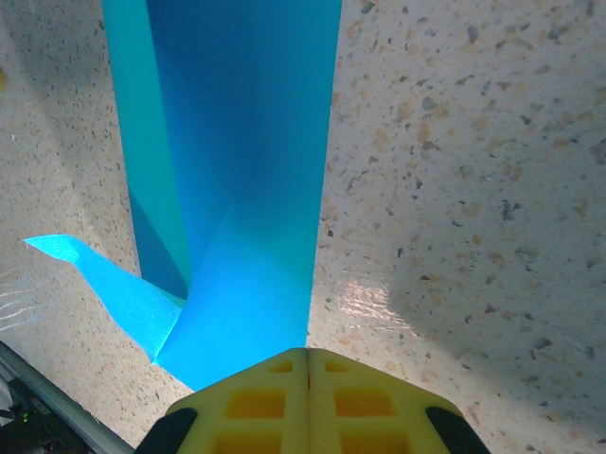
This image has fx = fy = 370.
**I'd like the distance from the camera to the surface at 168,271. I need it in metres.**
0.172 metres

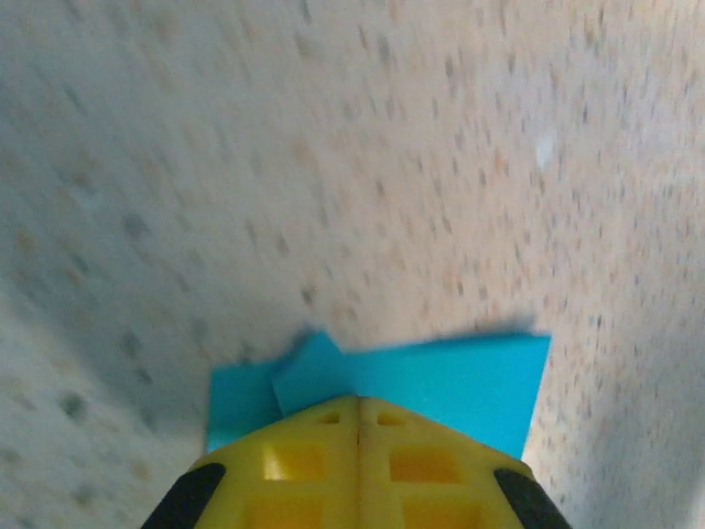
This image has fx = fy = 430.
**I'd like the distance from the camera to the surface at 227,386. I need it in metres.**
0.077 metres

